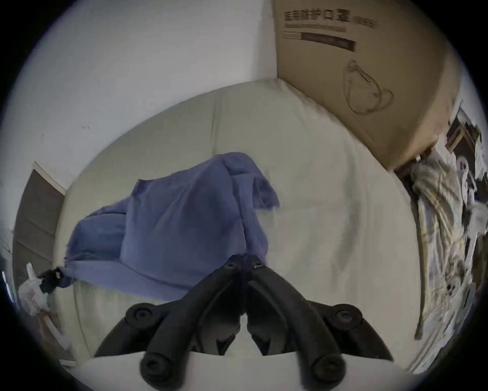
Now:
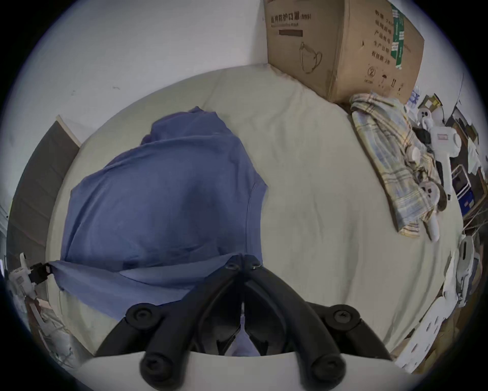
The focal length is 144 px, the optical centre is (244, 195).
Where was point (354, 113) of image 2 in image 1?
[420, 206]
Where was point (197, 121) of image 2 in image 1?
hidden
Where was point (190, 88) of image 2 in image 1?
[175, 136]
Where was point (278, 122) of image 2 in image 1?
[347, 271]
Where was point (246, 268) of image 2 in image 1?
on the gripper
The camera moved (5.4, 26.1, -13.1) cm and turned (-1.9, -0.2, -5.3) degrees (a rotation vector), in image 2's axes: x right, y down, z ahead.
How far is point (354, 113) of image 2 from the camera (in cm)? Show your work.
In image 1: (420, 206)
Lens distortion: too large to triangulate
Depth ≈ 26.2 cm
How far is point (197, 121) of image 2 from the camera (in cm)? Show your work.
In image 1: hidden, so can't triangulate
Depth ≈ 26.9 cm
